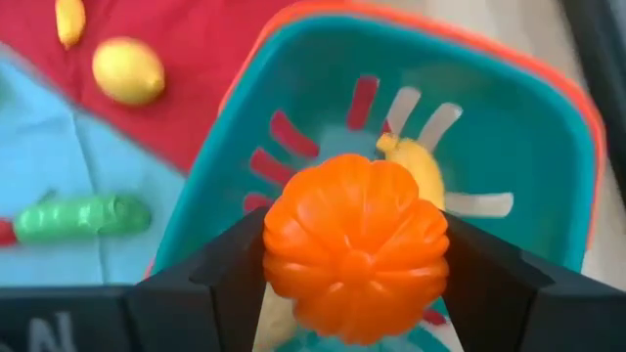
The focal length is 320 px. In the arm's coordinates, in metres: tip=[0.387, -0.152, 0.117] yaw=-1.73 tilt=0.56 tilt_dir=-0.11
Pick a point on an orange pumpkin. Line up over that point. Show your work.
Orange pumpkin: at (354, 248)
Spot straight below the gripper: (344, 230)
Error right in the picture ~ 0.001 m
Error up in the picture ~ -0.006 m
Picture right, in the arm's axes = (cos(yaw), sin(yaw)) = (cos(-1.73), sin(-1.73)) = (-0.159, -0.987)
Picture up, in the arm's axes = (-sin(yaw), cos(yaw)) = (0.987, -0.159)
Move = error right * picture right + error up * picture up = 0.001 * (-0.159, -0.987) + (-0.006) * (0.987, -0.159) = (-0.006, 0.000) m
Goal = tip + move = (0.387, -0.152) + (-0.006, 0.000) = (0.381, -0.152) m
Length of the move = sqrt((-0.006)**2 + 0.000**2) = 0.006 m
Lined up before the move (within 0.02 m)? 0.006 < 0.02, so yes
